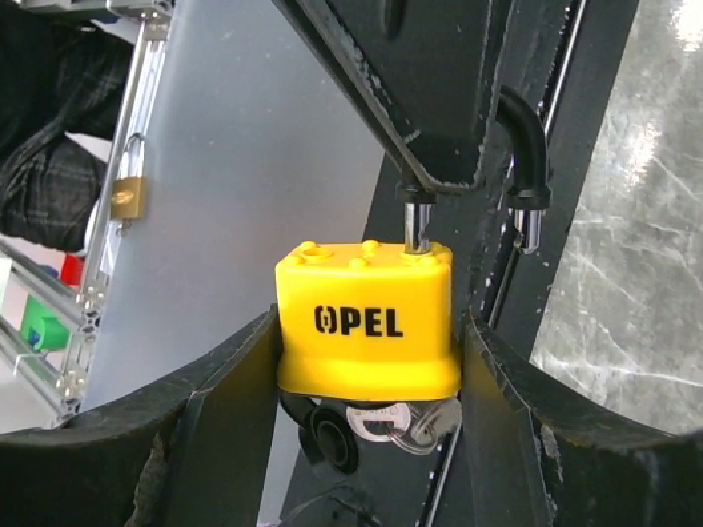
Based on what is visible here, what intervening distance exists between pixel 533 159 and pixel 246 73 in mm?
482

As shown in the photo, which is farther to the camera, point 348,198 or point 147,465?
point 348,198

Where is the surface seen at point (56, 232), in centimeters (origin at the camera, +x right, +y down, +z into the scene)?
(-46.1, -4.9, 84.8)

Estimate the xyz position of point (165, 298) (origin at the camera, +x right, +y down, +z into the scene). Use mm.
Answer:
(-206, 39, 598)

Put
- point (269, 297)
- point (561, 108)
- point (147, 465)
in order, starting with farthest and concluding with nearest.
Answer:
1. point (269, 297)
2. point (561, 108)
3. point (147, 465)

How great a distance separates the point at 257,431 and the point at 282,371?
0.018 metres

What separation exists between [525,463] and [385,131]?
6.9 centimetres

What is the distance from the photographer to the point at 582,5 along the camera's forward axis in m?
0.334

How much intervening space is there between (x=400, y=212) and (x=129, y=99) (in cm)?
47.7

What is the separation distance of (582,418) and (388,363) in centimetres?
5.8

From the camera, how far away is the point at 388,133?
0.358 feet

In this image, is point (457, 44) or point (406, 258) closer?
point (457, 44)

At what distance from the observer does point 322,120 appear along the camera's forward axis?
1.532 feet

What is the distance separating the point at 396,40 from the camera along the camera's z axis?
4.01 inches

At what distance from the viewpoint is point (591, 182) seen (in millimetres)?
317

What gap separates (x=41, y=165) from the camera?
0.858 m

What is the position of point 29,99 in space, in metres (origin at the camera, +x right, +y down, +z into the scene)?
(-0.509, -0.261, 0.859)

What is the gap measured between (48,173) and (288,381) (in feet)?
2.873

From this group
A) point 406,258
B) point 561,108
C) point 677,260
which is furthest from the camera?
point 561,108

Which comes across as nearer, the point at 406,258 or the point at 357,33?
the point at 357,33

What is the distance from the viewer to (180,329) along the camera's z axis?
0.574 metres

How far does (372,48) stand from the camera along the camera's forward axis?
0.334 feet

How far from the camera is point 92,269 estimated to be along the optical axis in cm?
71.5
